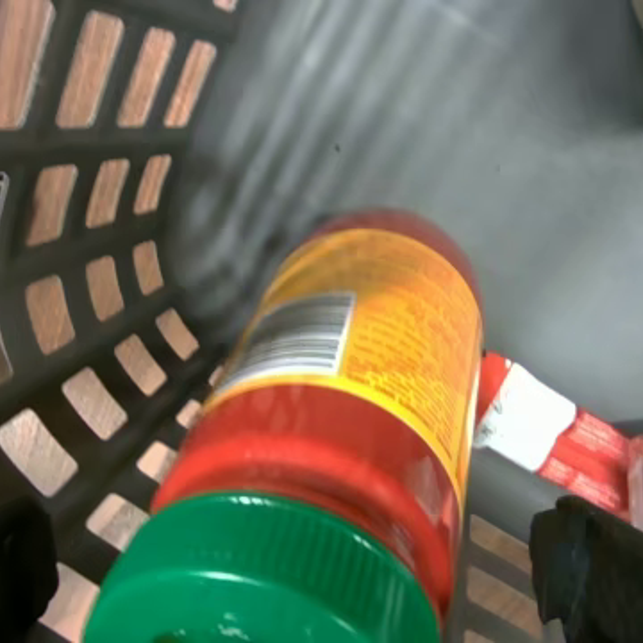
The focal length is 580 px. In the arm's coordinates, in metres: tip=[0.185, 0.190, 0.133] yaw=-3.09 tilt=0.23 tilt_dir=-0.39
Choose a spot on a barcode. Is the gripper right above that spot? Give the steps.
Barcode: at (293, 347)
Spot straight below the gripper: (370, 307)
Error right in the picture ≈ -0.004 m
Error up in the picture ≈ 0.027 m (measured parallel to the ground, though from here the point appears below the landing spot)
Picture right, in the arm's axes = (cos(yaw), sin(yaw)) = (cos(-3.09), sin(-3.09)) = (-0.999, -0.052)
Picture up, in the arm's axes = (-sin(yaw), cos(yaw)) = (0.052, -0.999)
Move = error right * picture right + error up * picture up = -0.004 * (-0.999, -0.052) + 0.027 * (0.052, -0.999) = (0.005, -0.027) m
Target = tip + move = (0.185, 0.190) + (0.005, -0.027) = (0.190, 0.163) m
Distance to move = sqrt(0.005^2 + (-0.027)^2) = 0.027 m
Lined up (within 0.02 m)? 0.027 >= 0.02, so no
